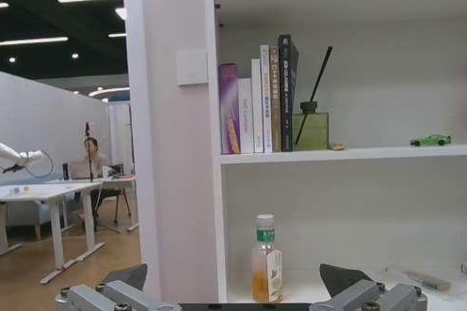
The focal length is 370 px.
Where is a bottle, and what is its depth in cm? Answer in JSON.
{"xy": [266, 280], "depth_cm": 82.2}
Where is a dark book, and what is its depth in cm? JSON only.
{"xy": [287, 52], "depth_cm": 80.6}
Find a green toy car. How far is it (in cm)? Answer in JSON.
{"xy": [436, 139], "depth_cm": 82.2}
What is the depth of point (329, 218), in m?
1.03
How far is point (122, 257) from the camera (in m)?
3.52
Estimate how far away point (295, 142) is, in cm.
89.3
